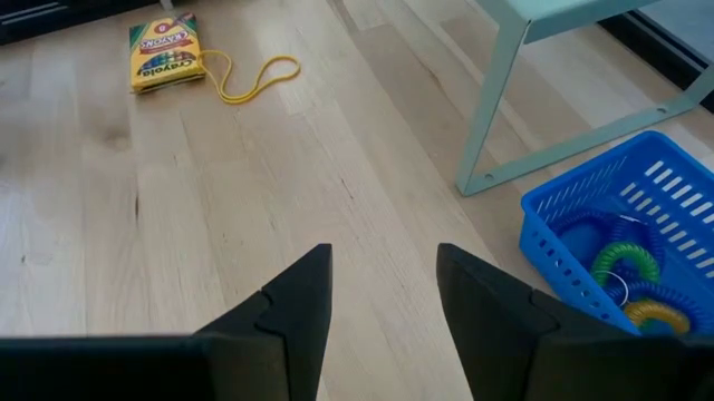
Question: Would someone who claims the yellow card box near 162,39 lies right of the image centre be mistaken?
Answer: yes

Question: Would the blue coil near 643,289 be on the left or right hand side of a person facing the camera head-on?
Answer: left

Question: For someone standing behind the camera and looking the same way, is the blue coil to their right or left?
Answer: right

